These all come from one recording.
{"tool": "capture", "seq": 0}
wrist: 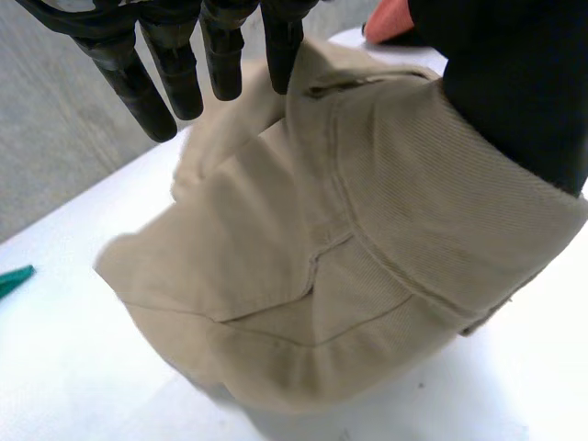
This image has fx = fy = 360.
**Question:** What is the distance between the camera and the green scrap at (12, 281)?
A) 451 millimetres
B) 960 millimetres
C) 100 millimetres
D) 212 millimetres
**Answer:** A

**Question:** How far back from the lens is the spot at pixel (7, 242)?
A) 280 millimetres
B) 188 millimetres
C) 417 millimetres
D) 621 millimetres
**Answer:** D

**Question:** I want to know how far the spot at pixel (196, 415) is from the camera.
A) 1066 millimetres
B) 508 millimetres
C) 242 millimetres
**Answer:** C

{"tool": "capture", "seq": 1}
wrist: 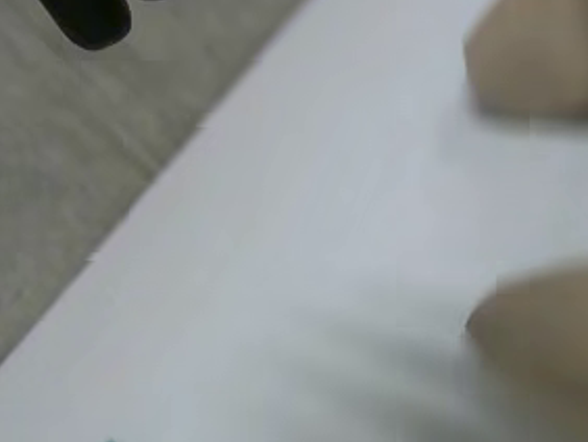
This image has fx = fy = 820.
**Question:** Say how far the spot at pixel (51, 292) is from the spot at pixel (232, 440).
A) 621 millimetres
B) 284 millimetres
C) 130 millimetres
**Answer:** B

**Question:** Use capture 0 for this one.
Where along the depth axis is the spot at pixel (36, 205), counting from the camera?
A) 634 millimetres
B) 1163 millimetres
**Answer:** A

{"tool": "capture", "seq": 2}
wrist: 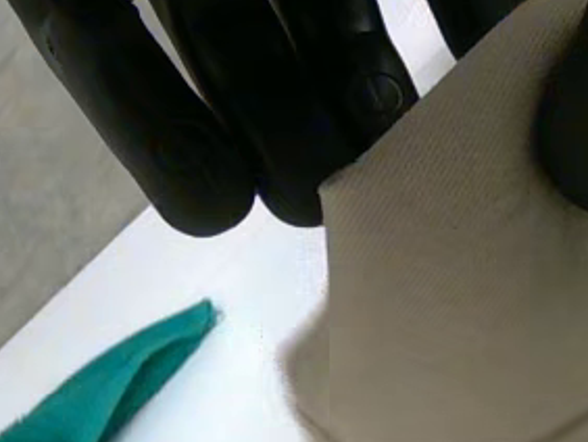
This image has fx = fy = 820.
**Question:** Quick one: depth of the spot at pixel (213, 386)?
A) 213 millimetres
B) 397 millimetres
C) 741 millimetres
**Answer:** B

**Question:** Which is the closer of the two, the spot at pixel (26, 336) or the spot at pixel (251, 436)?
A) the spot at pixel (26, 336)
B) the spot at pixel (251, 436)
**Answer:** B

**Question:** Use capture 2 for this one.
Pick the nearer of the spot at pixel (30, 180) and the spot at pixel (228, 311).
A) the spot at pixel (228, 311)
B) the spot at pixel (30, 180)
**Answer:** A

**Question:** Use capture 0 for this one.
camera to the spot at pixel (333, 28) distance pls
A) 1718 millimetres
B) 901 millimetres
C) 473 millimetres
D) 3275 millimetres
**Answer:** B

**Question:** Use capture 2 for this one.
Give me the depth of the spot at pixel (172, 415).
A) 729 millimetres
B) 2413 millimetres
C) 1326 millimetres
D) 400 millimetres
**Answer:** D

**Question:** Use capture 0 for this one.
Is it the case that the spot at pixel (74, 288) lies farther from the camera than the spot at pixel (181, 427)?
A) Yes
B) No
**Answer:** A

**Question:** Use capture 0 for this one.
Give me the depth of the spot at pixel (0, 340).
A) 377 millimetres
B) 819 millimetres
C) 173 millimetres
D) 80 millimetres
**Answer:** A

